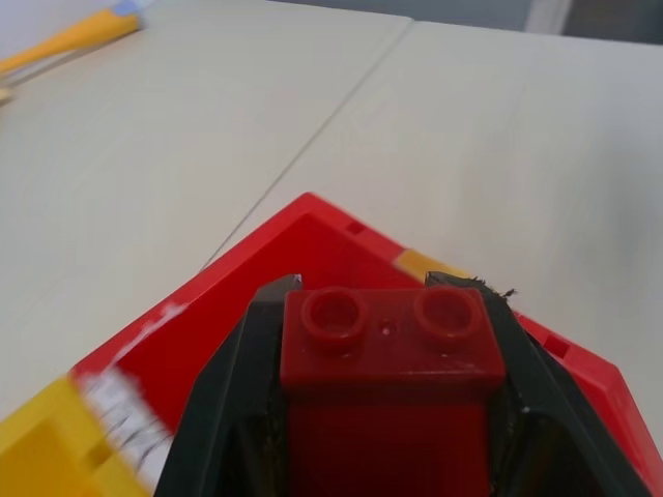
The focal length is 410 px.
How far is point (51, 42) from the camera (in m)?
0.494
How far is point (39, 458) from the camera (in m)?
0.130
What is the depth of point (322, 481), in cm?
6.7
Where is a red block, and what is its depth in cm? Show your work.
Pixel: (392, 373)
Edges: (285, 391), (493, 391)
Apparent size = 493 − 285 = 208 px
True size ≈ 3.2 cm
Depth = focal length × true size / apparent size = 410 × 3.2 / 208 = 6.3 cm
